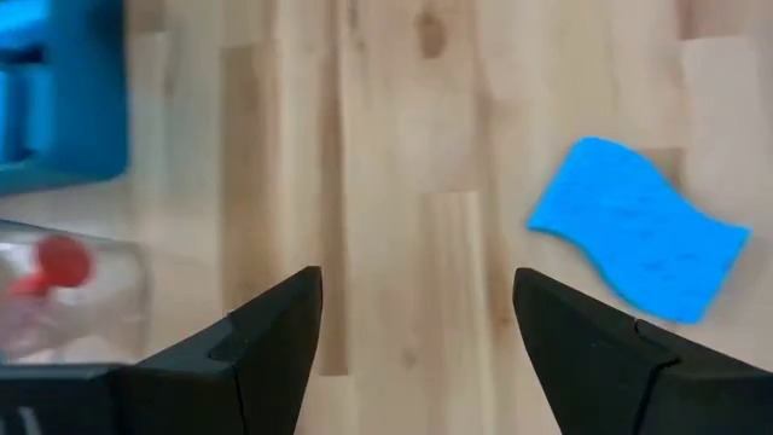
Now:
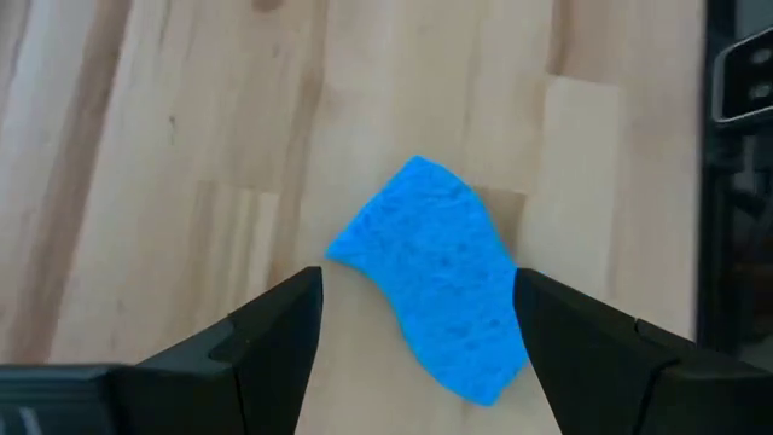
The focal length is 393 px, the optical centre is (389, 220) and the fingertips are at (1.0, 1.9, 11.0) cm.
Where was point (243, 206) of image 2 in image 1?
[453, 204]
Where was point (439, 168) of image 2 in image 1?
[604, 142]
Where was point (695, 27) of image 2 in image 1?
out of view
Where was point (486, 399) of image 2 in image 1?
[690, 318]
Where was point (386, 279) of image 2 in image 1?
[582, 235]
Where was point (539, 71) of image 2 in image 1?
[671, 40]
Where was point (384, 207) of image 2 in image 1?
[566, 182]
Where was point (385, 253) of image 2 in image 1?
[576, 215]
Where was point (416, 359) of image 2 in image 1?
[619, 294]
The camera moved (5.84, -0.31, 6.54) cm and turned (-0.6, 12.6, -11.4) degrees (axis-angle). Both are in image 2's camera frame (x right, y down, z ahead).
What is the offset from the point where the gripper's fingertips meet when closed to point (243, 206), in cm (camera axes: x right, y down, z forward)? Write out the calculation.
In image 1: (453, 204)
Lens distortion: small
Without the rotation = (453, 204) rotated by (0.6, -12.6, 11.4) degrees = (369, 204)
Disparity in x = 369 - 243 = 126 px
Pixels from centre = 369 - 389 = -20 px
Depth = (focal length × move right - pixels from centre × move ahead) / disparity = (393 × 5.84 - (-20) × 6.54) / 126 = (2295.12 - (-130.8)) / 126 = 2425.92 / 126 = 19.3 cm
Right of the camera = (x - centre x) × depth / focal length = (243 - 389) × 19.3 / 393 = -7.2 cm
Down from the camera = (y - centre y) × depth / focal length = (206 - 220) × 19.3 / 393 = -0.7 cm
Offset = (right, down, depth) - fingertips = (-7.2, -0.7, 19.3) - (1.0, 1.9, 11.0) = (-8.2, -2.6, 8.3) cm
Is that point where the fingertips would close? no
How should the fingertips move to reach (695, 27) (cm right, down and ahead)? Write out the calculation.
In image 1: out of view, so can't triangulate
Depth by eye ≈ 23.6 cm
Right of the camera ≈ 18.7 cm
Down from the camera ≈ -11.8 cm
Offset = (right, down, depth) - fingertips = (18.7, -11.8, 23.6) - (1.0, 1.9, 11.0) = (17.7, -13.7, 12.6) cm
Is that point where the fingertips would close? no
